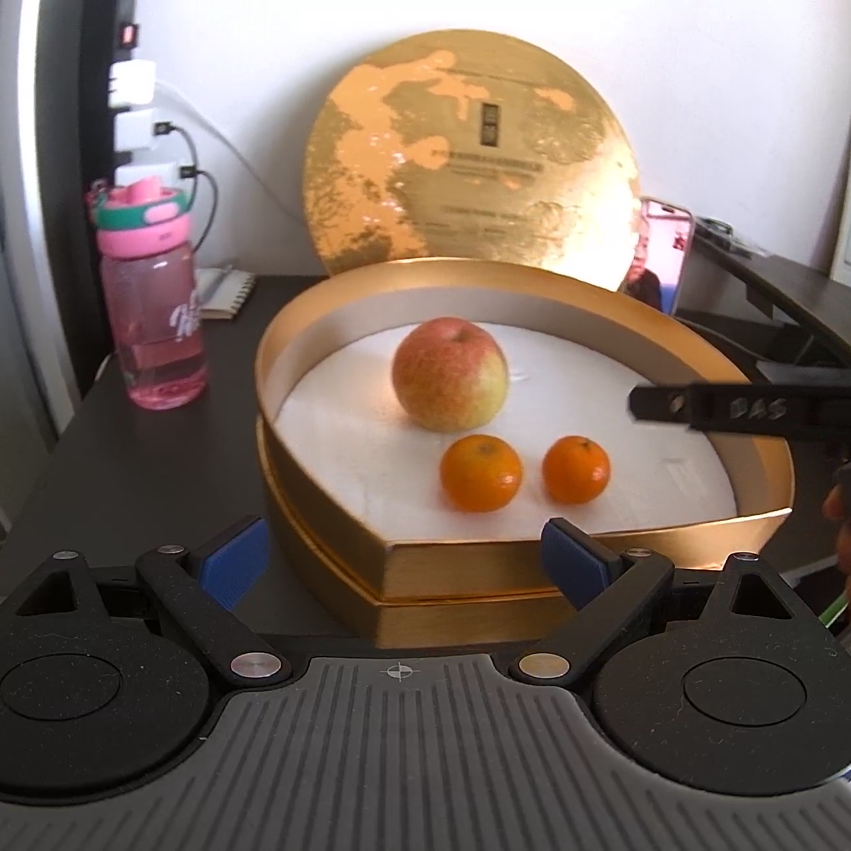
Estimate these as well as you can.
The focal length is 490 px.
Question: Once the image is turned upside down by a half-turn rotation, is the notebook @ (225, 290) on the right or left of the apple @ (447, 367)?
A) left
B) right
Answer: B)

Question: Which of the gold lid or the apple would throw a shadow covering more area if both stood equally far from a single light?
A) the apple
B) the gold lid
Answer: B)

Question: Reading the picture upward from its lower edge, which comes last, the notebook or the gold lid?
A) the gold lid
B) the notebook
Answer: A)

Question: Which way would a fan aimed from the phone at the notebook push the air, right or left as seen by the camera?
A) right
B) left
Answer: B)

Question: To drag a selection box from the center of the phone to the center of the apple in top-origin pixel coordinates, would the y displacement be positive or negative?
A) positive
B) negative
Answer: A)

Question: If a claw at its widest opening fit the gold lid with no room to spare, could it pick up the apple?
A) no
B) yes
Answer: B)

